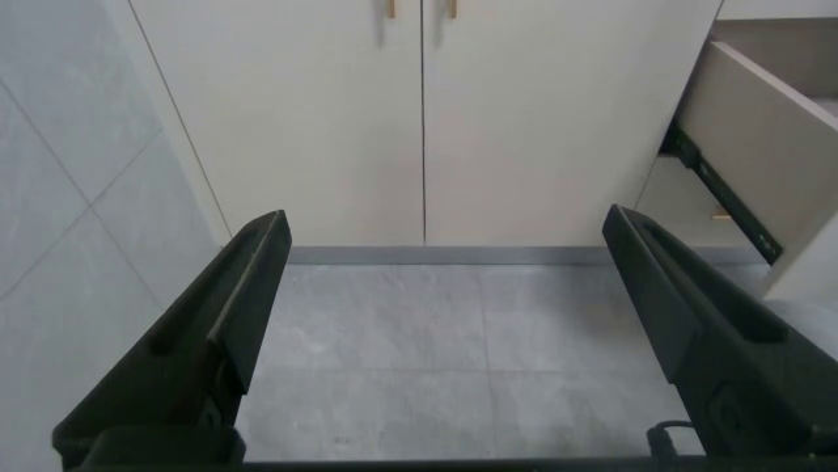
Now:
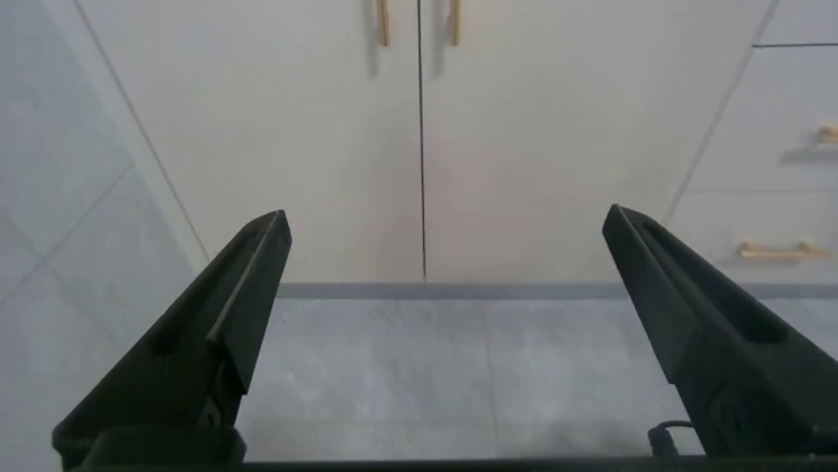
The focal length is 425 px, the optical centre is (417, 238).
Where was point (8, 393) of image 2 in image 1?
[66, 316]
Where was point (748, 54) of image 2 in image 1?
[711, 30]
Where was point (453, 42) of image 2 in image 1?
[452, 14]
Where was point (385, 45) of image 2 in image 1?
[391, 16]
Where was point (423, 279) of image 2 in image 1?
[423, 243]
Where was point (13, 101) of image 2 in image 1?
[69, 63]
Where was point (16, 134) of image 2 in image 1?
[71, 92]
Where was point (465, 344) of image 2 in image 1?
[462, 304]
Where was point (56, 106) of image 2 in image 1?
[101, 70]
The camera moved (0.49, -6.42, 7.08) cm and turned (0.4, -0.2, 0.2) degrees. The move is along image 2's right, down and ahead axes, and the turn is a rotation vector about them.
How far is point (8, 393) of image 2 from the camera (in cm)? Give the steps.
In image 1: (66, 316)
Lens distortion: small
Corrected for the turn = (66, 316) rotated by (-0.4, 0.2, -0.2) degrees = (68, 320)
Parallax in y = 320 − 393 = -73 px
Pixels from centre = 320 − 238 = 82 px
Depth = (focal length × move down − pixels from centre × move ahead) ÷ parallax = (425 × (-6.42) − 82 × 7.08) ÷ (-73) = (-2728.5 − 580.56) ÷ (-73) = -3309.06 ÷ (-73) = 45.3 cm
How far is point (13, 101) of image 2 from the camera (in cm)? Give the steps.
In image 1: (69, 63)
Lens distortion: small
Corrected for the turn = (69, 63) rotated by (-0.4, 0.2, -0.2) degrees = (72, 68)
Parallax in x = 72 − 13 = 59 px
Pixels from centre = 72 − 417 = -345 px
Depth = (focal length × move right − pixels from centre × move ahead) ÷ parallax = (425 × 0.49 − (-345) × 7.08) ÷ 59 = (208.25 − (-2442.6)) ÷ 59 = 2650.85 ÷ 59 = 44.9 cm
